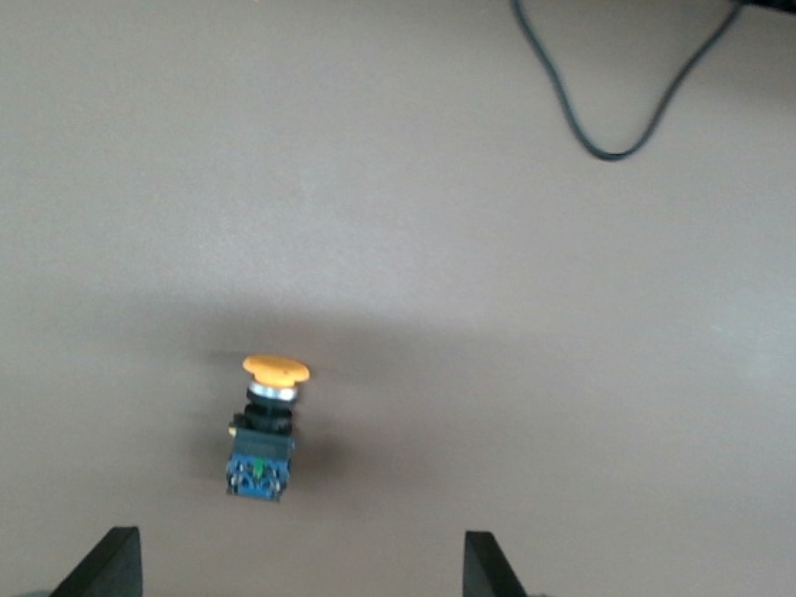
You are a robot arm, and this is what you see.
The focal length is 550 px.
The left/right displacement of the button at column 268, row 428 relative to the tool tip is 3.1 centimeters to the left.
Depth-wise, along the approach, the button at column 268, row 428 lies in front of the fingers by 15.5 centimeters.
